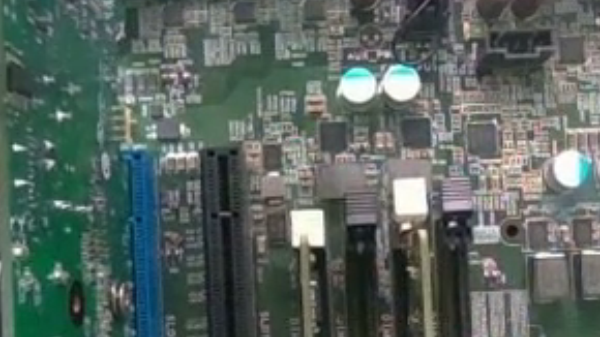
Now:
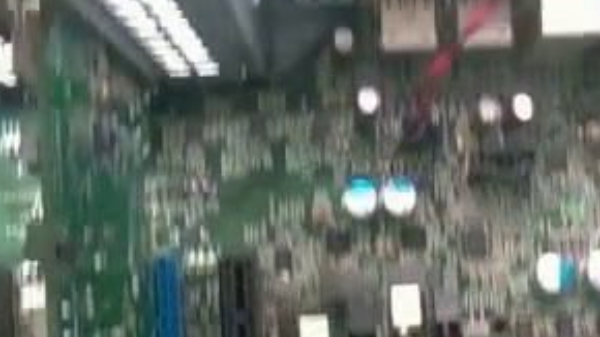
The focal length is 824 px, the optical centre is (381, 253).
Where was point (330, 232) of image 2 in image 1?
[324, 125]
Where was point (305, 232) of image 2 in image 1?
[296, 127]
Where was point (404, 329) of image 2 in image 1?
[408, 221]
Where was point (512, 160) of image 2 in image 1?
[524, 43]
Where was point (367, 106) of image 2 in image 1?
out of view
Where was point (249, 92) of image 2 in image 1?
out of view
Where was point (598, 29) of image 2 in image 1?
out of view
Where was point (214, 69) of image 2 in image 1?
out of view
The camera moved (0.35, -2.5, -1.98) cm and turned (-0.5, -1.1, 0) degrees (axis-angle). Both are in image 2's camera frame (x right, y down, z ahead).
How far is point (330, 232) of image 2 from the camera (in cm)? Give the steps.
In image 1: (324, 125)
Lens distortion: small
Without the rotation = (324, 125) rotated by (0.5, 1.1, 0) degrees = (340, 118)
Shift in y = 118 - 232 = -114 px
Pixels from centre = 118 - 253 = -135 px
Depth = (focal length · move down - pixels from centre · move ahead) / shift = (824 · (-2.5) - (-135) · (-1.98)) / (-114) = (-2060 - 267.3) / (-114) = -2327.3 / (-114) = 20.4 cm
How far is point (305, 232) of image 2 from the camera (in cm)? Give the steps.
In image 1: (296, 127)
Lens distortion: small
Without the rotation = (296, 127) rotated by (0.5, 1.1, 0) degrees = (312, 120)
Shift in y = 120 - 232 = -112 px
Pixels from centre = 120 - 253 = -133 px
Depth = (focal length · move down - pixels from centre · move ahead) / shift = (824 · (-2.5) - (-133) · (-1.98)) / (-112) = (-2060 - 263.34) / (-112) = -2323.34 / (-112) = 20.7 cm
